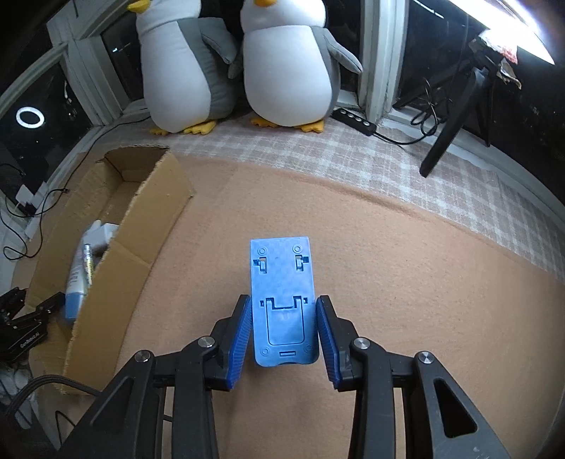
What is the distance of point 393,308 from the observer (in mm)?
153

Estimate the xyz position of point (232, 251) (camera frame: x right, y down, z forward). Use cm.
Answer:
(-4.6, 0.6, 18.9)

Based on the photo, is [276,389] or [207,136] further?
[207,136]

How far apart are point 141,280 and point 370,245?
8.38 inches

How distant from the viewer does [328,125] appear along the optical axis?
0.887 feet

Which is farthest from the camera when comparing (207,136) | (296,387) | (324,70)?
(207,136)

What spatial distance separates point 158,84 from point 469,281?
45.7 centimetres

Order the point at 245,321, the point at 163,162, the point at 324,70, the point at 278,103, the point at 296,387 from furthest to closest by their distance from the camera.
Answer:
the point at 278,103
the point at 324,70
the point at 163,162
the point at 296,387
the point at 245,321

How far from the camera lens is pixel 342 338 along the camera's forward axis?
0.081 m

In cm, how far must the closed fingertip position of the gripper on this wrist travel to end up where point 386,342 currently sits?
8.7

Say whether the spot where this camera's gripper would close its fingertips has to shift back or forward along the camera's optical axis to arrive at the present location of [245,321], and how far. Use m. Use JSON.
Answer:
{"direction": "back", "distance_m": 0.030}

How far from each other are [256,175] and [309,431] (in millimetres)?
246

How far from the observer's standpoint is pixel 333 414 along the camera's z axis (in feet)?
0.397

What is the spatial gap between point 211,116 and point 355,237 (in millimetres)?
275

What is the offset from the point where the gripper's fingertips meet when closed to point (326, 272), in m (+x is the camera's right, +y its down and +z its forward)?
(0.033, -0.014, 0.044)

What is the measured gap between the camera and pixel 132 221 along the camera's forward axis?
0.147m

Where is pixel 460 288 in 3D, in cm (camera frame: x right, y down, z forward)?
(16.4, 4.0, 15.0)

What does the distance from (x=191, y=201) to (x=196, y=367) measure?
19.7 centimetres

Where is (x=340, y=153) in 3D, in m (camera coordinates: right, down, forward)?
(0.068, -0.111, 0.241)

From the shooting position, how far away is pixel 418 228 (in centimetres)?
18.2

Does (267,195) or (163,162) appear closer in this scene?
(163,162)

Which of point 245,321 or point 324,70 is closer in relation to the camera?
point 245,321

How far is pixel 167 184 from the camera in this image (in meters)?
0.181

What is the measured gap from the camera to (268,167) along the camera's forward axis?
23.5 centimetres

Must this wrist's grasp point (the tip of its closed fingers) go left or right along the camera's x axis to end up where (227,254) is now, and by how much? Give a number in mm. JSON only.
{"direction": "left", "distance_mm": 51}

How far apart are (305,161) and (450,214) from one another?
178 millimetres

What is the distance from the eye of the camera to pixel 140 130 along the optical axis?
0.350m
